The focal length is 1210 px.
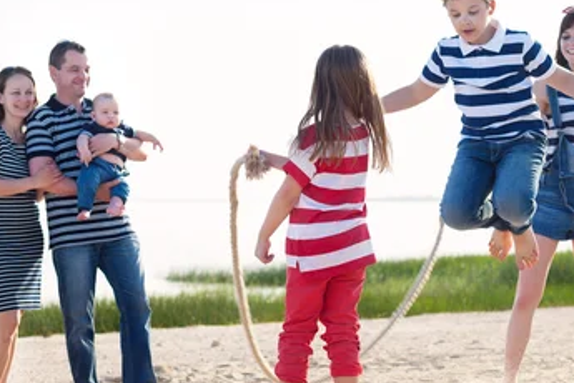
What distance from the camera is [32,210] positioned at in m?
6.96

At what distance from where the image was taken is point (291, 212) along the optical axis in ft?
17.6

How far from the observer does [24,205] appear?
22.7 ft

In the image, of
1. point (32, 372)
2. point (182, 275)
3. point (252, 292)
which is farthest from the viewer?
point (182, 275)

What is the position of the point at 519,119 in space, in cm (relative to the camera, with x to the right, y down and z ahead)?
(110, -34, 572)

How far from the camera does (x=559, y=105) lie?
259 inches

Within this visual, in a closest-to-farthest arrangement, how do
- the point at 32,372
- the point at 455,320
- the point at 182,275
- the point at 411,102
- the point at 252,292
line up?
the point at 411,102 → the point at 32,372 → the point at 455,320 → the point at 252,292 → the point at 182,275

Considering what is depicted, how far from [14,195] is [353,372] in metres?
2.45

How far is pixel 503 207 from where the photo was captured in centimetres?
557

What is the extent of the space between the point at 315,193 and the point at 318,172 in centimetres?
10

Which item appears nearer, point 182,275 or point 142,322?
point 142,322

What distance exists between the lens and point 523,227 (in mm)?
5752

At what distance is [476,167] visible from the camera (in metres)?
5.74

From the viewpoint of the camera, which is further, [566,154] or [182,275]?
[182,275]

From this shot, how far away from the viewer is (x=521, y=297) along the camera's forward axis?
22.2 feet

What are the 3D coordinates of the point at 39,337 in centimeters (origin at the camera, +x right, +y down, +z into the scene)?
(-243, 143, 1196)

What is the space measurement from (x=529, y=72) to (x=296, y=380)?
1.80 metres

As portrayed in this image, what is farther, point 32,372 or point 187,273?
point 187,273

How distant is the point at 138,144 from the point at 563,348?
15.7ft

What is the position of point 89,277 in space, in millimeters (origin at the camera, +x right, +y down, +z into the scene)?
(-1125, 487, 6931)

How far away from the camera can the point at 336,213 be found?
5312mm

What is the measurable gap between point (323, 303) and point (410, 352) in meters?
4.73

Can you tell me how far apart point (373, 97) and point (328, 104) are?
0.69 feet
